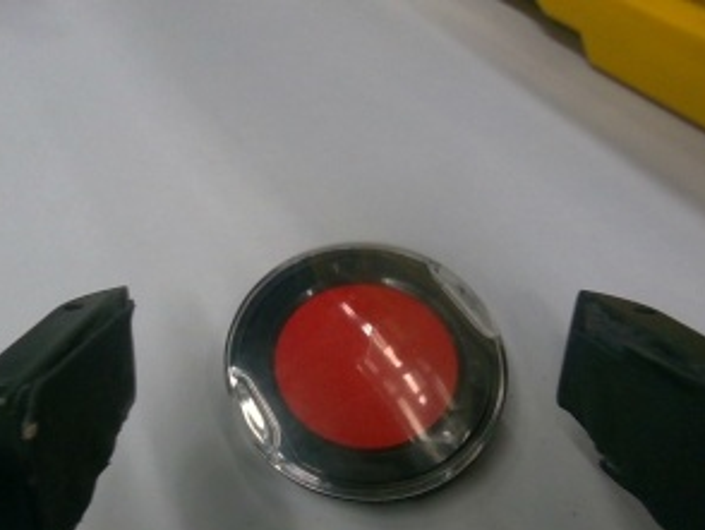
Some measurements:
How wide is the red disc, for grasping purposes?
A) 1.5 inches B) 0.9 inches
A) 1.5 inches
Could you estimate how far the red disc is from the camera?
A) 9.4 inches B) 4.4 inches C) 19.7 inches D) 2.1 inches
B) 4.4 inches
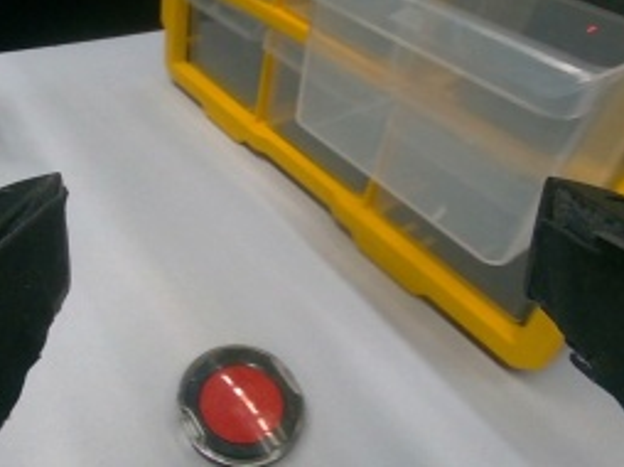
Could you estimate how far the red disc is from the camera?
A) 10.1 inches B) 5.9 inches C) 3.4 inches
A) 10.1 inches
